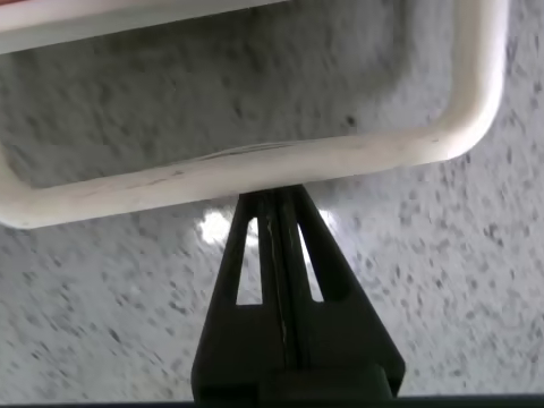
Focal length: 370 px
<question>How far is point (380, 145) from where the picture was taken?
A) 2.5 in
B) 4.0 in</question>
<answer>B</answer>
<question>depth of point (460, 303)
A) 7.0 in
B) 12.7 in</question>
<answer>A</answer>
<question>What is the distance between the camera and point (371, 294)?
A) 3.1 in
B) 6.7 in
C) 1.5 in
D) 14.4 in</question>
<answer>B</answer>
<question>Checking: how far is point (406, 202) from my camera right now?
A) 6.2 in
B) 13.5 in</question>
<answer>A</answer>
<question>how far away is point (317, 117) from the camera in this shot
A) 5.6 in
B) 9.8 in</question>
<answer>A</answer>
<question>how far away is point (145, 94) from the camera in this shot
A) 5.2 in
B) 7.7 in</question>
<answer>A</answer>
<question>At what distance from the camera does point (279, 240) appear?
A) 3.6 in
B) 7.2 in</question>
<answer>A</answer>
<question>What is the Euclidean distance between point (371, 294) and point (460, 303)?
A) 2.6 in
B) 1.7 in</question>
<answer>B</answer>
